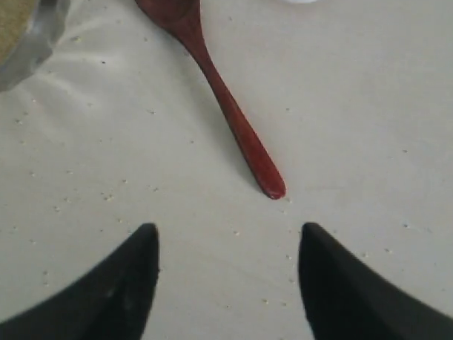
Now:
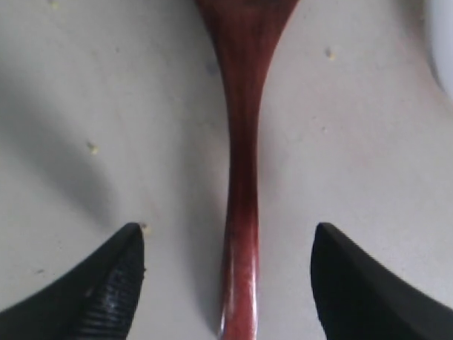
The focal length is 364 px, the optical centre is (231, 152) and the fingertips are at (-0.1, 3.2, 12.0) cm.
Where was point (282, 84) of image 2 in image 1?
[218, 43]
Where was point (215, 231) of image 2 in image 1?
[222, 123]
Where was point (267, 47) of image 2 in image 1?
[196, 26]
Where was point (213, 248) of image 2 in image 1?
[229, 134]
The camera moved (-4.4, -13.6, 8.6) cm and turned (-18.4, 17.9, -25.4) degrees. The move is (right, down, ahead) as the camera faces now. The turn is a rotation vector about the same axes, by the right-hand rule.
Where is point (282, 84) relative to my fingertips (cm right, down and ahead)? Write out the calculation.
Same point in image 1: (218, 43)
Lens distortion: small
Without the rotation = (218, 43) rotated by (18.4, -17.9, 25.4) degrees = (180, -130)
Parallax in y = -130 - 84 = -214 px
Pixels from centre = -130 - 152 = -282 px
Depth = (focal length * move down - pixels from centre * move ahead) / parallax = (364 * (-13.6) - (-282) * 8.6) / (-214) = (-4950.4 - (-2425.2)) / (-214) = -2525.2 / (-214) = 11.8 cm
Right of the camera = (x - centre x) * depth / focal length = (282 - 231) * 11.8 / 364 = 1.7 cm
Down from the camera = (y - centre y) * depth / focal length = (84 - 152) * 11.8 / 364 = -2.2 cm
Offset = (right, down, depth) - fingertips = (1.7, -2.2, 11.8) - (-0.1, 3.2, 12.0) = (1.8, -5.4, -0.2) cm
Is that point where the fingertips would close? no
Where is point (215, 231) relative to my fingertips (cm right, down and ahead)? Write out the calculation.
Same point in image 1: (222, 123)
Lens distortion: small
Without the rotation = (222, 123) rotated by (18.4, -17.9, 25.4) degrees = (145, -33)
Parallax in y = -33 - 231 = -264 px
Pixels from centre = -33 - 152 = -185 px
Depth = (focal length * move down - pixels from centre * move ahead) / parallax = (364 * (-13.6) - (-185) * 8.6) / (-264) = (-4950.4 - (-1591)) / (-264) = -3359.4 / (-264) = 12.7 cm
Right of the camera = (x - centre x) * depth / focal length = (215 - 231) * 12.7 / 364 = -0.6 cm
Down from the camera = (y - centre y) * depth / focal length = (231 - 152) * 12.7 / 364 = 2.8 cm
Offset = (right, down, depth) - fingertips = (-0.6, 2.8, 12.7) - (-0.1, 3.2, 12.0) = (-0.5, -0.4, 0.7) cm
Is that point where the fingertips would close? maybe
